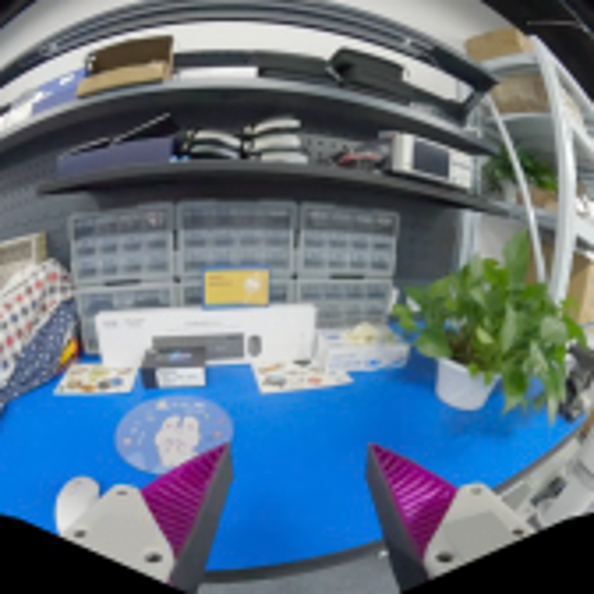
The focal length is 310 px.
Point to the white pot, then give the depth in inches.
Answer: column 464, row 387, 21.4 inches
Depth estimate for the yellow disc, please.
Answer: I don't see the yellow disc anywhere in the frame.
